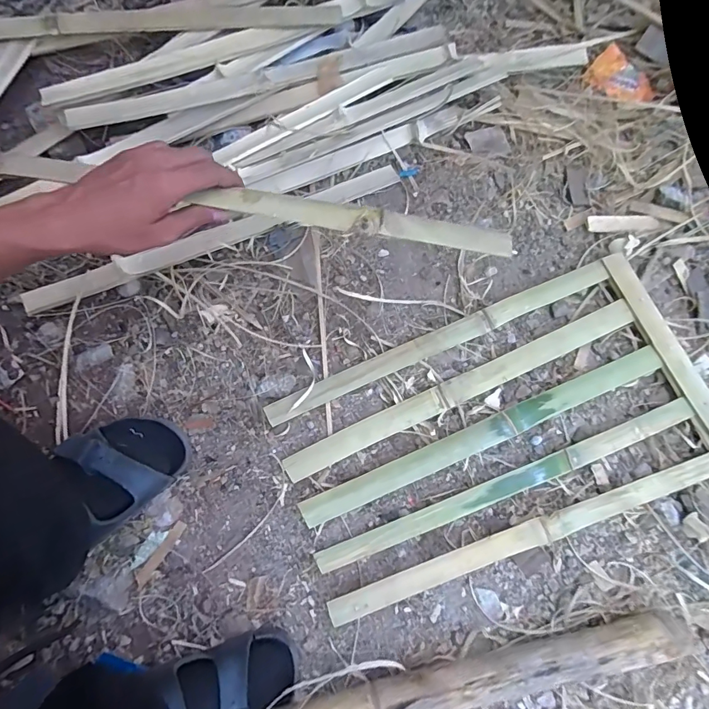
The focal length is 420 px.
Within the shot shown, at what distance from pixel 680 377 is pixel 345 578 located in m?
0.46

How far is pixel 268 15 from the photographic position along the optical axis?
563mm

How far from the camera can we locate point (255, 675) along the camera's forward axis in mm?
429

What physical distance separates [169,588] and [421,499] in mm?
307

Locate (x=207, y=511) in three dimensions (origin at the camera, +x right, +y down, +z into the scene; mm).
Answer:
(-173, 184, 490)

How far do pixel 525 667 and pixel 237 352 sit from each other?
46.2 centimetres

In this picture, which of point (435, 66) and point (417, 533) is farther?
point (435, 66)

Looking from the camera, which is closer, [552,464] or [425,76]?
[552,464]

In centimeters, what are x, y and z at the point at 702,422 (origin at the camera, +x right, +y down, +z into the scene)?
(40.6, 7.9, 48.8)

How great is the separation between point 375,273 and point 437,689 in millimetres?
461

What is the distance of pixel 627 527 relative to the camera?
0.47 metres

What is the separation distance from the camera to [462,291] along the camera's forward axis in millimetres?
543

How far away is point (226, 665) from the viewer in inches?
16.65

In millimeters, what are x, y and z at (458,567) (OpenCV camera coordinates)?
(112, 229, 450)

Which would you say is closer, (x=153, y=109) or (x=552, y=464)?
(x=552, y=464)

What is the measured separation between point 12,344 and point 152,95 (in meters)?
0.36

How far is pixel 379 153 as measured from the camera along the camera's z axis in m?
0.57

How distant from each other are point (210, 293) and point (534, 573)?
513mm

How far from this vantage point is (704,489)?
1.581ft

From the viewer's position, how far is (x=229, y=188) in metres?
0.37

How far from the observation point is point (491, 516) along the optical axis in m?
0.49
